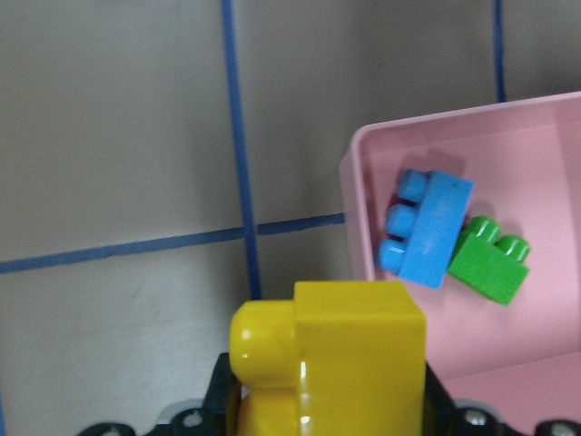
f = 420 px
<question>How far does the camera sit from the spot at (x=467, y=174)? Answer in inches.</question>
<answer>Its depth is about 15.4 inches.</answer>
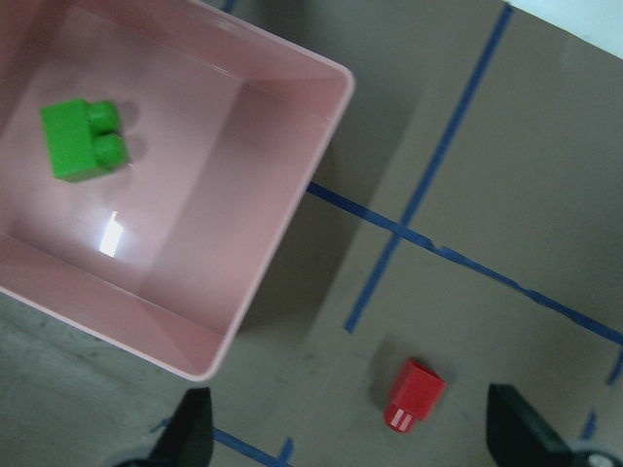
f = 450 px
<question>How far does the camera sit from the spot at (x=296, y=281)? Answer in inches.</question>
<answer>Its depth is about 16.1 inches.</answer>
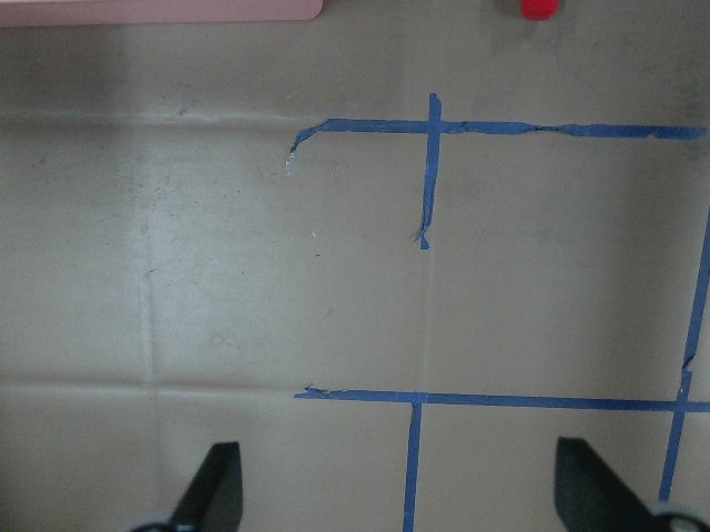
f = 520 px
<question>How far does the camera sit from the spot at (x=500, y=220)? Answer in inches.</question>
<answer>Its depth is about 17.2 inches.</answer>
